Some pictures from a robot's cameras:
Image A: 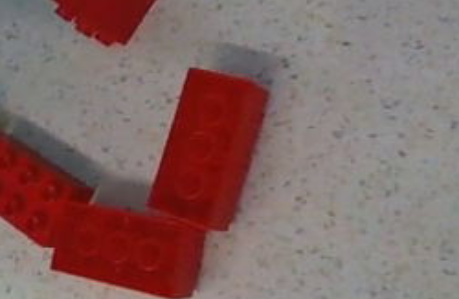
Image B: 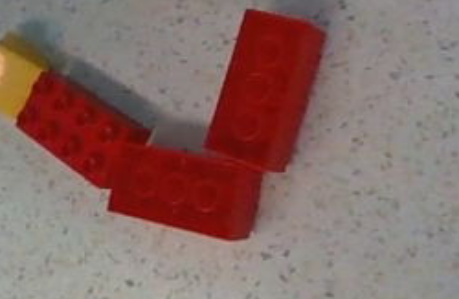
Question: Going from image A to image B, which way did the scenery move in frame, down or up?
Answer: up

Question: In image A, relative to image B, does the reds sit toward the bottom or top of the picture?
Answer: bottom

